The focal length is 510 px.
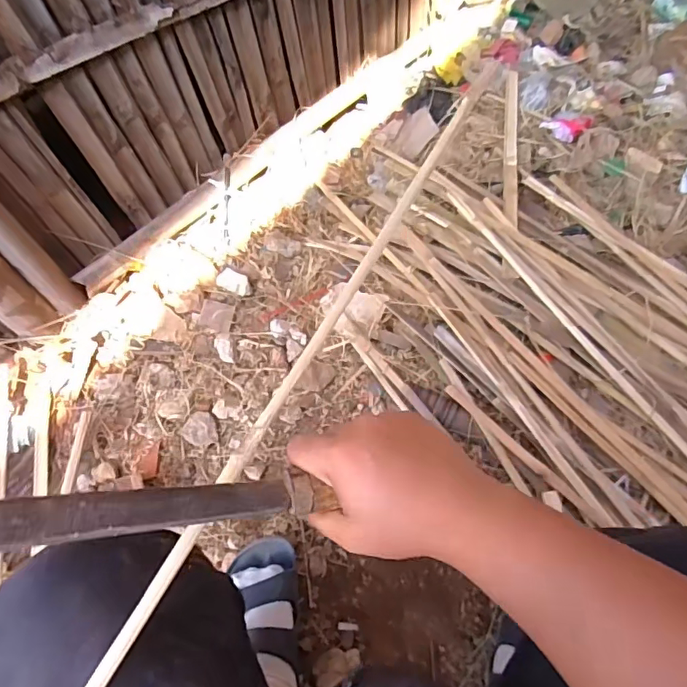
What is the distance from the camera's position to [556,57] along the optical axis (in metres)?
1.121

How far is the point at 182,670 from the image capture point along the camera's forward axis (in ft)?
1.057

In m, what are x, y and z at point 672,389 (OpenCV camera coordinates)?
(0.499, 0.069, 0.769)

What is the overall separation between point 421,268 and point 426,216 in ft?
0.347

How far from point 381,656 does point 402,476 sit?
50.6 centimetres

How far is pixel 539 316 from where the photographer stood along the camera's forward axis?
80.6 cm

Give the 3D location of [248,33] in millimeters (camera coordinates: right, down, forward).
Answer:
(-168, -545, 891)

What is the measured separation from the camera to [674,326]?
2.525 feet

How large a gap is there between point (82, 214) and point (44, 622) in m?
0.702

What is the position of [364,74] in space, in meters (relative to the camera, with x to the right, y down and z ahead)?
(0.046, -0.602, 1.131)

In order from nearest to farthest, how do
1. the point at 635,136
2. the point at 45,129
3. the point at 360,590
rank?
the point at 360,590, the point at 45,129, the point at 635,136

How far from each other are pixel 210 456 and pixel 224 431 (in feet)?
0.147

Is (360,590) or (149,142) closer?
(360,590)

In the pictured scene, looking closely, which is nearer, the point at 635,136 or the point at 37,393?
the point at 37,393

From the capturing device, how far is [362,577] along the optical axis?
71.7cm

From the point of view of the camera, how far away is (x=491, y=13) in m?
1.202

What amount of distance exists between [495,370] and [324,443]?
0.521 m

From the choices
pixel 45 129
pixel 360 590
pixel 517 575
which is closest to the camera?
pixel 517 575

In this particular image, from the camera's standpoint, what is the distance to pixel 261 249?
0.929 m

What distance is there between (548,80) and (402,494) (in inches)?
42.57

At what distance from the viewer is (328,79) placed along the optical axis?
3.552 feet

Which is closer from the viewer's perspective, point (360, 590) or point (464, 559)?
point (464, 559)

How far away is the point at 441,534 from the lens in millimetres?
287
